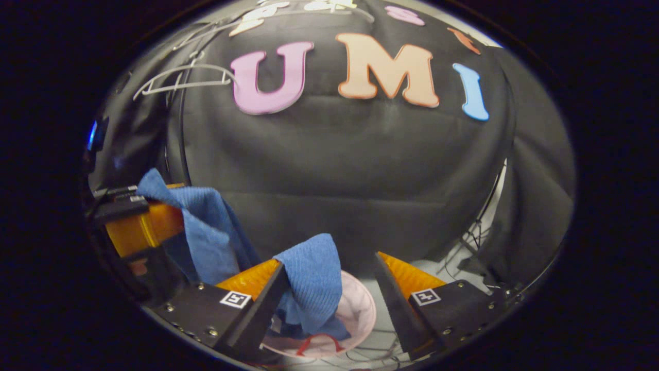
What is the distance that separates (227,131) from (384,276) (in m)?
0.60

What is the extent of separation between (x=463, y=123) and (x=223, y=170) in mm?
896

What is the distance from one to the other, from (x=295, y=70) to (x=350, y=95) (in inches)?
7.56

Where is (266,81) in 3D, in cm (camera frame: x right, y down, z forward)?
(-19.5, -38.1, 37.9)

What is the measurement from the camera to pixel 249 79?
0.37 metres

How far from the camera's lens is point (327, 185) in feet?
1.70

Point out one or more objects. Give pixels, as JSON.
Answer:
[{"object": "hamper", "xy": [356, 314]}]

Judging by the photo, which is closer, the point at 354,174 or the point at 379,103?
the point at 379,103

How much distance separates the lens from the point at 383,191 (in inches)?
20.57

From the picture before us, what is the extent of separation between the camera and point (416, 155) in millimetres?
462

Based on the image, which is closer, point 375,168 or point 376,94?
point 376,94

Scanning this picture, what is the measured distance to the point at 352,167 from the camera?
487mm

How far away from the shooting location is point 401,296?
72 millimetres

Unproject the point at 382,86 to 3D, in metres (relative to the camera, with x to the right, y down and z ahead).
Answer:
(0.151, -0.333, 0.369)

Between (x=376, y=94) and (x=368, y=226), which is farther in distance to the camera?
(x=368, y=226)

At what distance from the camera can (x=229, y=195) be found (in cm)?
55.5

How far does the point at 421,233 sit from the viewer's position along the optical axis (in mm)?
641

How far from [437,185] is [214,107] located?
0.86 meters
